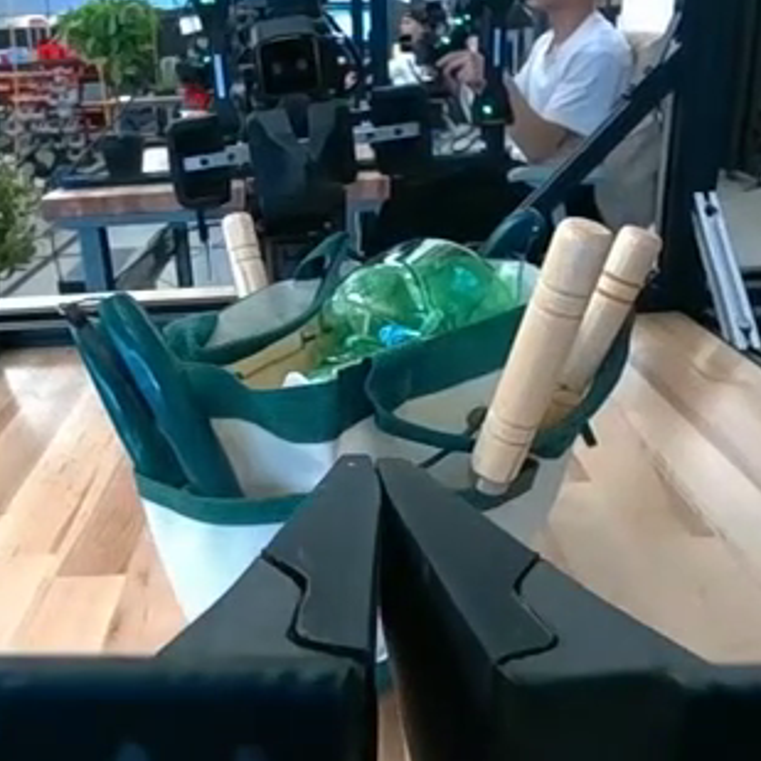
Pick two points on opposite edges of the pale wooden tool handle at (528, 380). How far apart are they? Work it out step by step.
Actual size ≈ 9.8 cm
Edges: (485, 492), (589, 223)
Apparent size = √((589 − 485)² + (492 − 223)²) = 288 px
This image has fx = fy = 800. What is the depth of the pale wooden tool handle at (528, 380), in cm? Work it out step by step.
Distance = focal length × actual size / apparent size = 800 × 9.8 / 288 = 27.2 cm
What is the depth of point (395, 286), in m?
0.36
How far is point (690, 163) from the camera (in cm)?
72.8
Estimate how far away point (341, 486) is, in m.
0.10
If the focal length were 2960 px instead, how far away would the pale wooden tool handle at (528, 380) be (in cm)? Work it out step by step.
Distance = focal length × actual size / apparent size = 2960 × 9.8 / 288 = 100.7 cm
